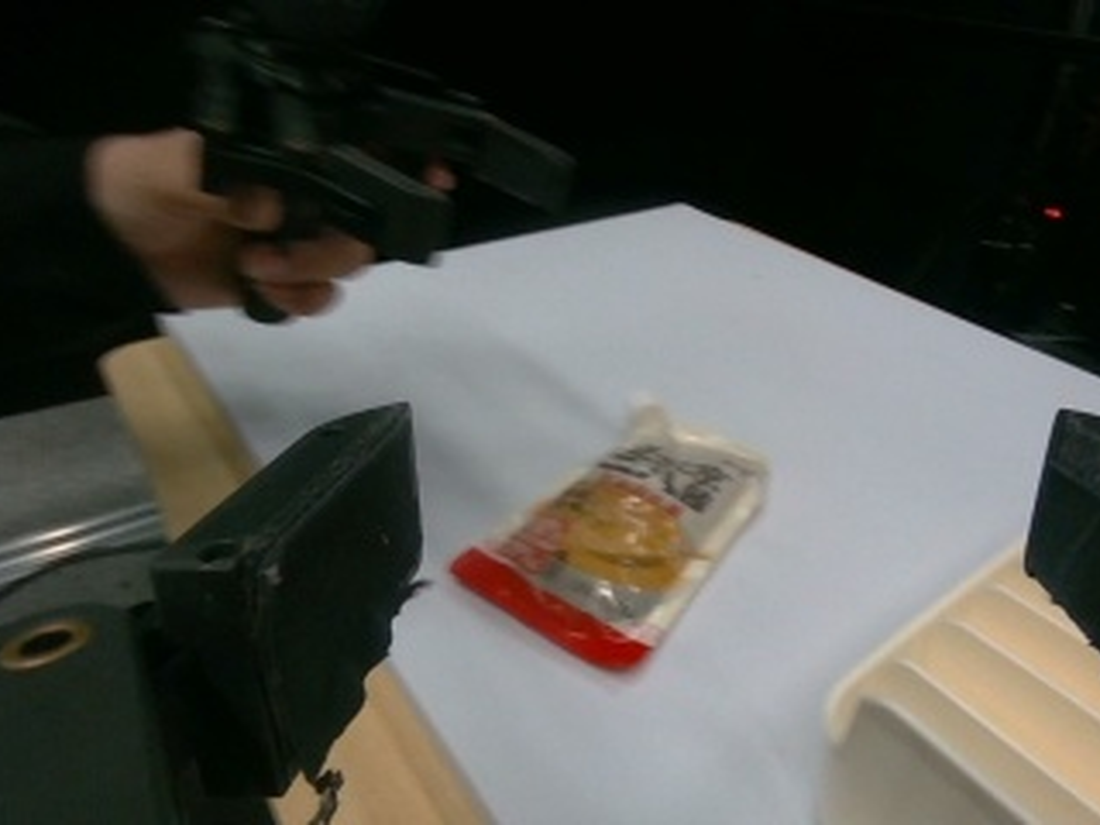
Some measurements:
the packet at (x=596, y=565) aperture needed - 8.2 cm
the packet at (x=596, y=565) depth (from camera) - 32.3 cm
